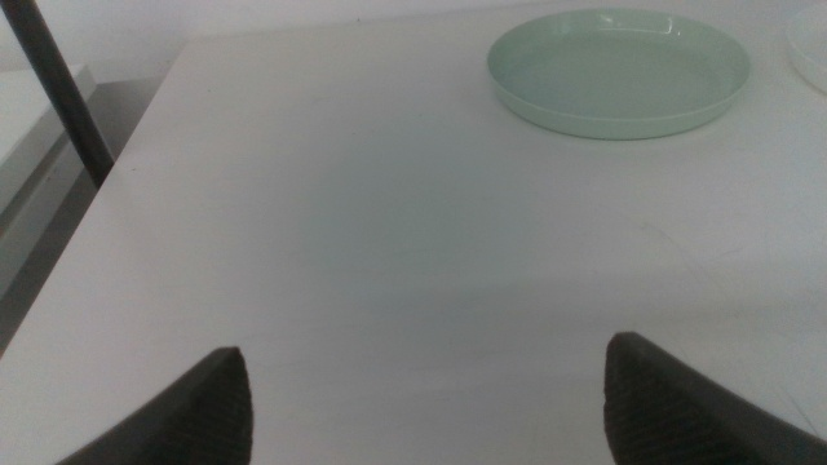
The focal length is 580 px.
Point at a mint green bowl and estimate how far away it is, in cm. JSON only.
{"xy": [607, 72], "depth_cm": 45.3}
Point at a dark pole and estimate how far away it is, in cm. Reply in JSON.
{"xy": [82, 137], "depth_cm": 40.6}
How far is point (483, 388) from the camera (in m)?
0.245
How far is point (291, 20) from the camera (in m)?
0.578
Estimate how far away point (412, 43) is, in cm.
53.9
